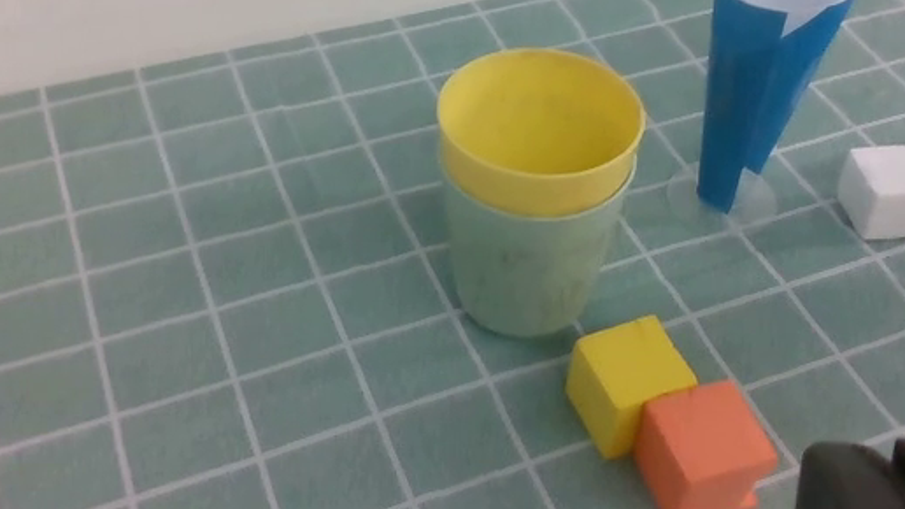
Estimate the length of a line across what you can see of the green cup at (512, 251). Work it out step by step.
Actual span: about 6.6 cm
Edge pixels: (451, 253), (607, 250)
Span in pixels = sqrt((607 - 451)^2 + (253 - 250)^2) = 156 px
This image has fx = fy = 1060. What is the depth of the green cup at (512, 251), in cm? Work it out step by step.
Distance from the camera = focal length * actual span / span in pixels = 1060 * 6.6 / 156 = 44.8 cm
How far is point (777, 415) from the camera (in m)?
0.452
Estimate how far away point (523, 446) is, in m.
0.437
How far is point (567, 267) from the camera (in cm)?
42.9
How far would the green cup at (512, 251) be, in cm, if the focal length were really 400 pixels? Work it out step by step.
Distance from the camera = focal length * actual span / span in pixels = 400 * 6.6 / 156 = 16.9 cm
